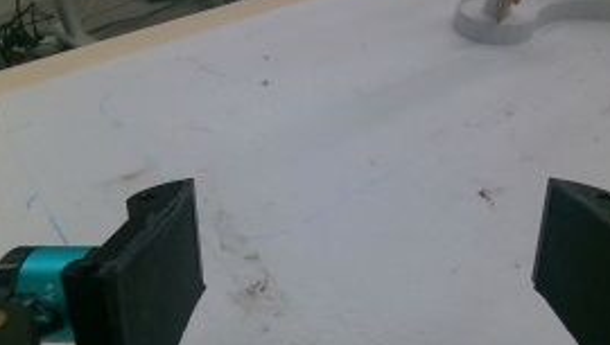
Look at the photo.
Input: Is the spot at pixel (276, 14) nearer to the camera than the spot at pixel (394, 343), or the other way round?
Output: The spot at pixel (394, 343), by the look of it.
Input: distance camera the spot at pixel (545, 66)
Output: About 32.9 cm from the camera.
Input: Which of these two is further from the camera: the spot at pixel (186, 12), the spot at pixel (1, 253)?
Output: The spot at pixel (186, 12) is more distant.
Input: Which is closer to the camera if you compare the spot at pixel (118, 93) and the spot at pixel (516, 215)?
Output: The spot at pixel (516, 215) is in front.
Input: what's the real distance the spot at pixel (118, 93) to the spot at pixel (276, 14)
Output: That's roughly 14.8 cm.
